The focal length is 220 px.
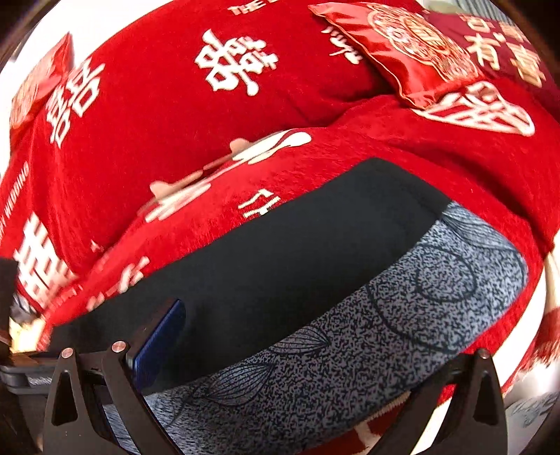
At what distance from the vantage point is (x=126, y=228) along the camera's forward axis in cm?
44.1

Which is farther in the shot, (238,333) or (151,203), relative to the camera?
(151,203)

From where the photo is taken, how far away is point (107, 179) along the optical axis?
37.4 centimetres

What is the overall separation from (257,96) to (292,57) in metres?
0.12

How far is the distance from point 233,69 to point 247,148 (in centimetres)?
18.2

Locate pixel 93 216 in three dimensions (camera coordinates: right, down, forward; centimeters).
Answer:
(-45.7, -6.1, 40.2)

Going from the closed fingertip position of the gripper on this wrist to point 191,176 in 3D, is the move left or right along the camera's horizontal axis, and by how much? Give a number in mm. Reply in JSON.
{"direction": "left", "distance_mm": 179}

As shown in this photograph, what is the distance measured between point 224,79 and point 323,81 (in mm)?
214

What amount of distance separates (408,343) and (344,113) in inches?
19.00

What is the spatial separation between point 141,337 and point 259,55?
1.622 feet

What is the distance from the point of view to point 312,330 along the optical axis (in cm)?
9.1

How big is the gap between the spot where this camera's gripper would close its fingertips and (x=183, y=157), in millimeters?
395

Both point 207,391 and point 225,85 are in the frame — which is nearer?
point 207,391

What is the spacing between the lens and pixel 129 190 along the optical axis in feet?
1.32

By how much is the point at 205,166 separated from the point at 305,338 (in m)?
0.42

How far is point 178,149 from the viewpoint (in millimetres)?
390

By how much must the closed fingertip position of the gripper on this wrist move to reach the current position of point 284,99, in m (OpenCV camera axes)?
(0.020, -0.334, 0.254)

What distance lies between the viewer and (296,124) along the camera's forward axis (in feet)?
1.37

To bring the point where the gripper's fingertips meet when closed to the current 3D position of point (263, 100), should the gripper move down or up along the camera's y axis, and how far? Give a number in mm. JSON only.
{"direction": "up", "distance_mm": 325}

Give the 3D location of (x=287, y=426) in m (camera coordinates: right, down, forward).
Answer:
(0.005, 0.072, 0.060)

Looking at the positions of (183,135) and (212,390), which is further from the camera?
(183,135)

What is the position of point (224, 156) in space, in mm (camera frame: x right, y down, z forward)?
(-104, -178, 424)

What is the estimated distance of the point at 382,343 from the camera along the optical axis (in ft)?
0.24

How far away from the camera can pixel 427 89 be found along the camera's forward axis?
0.857ft

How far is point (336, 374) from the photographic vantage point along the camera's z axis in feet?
0.23
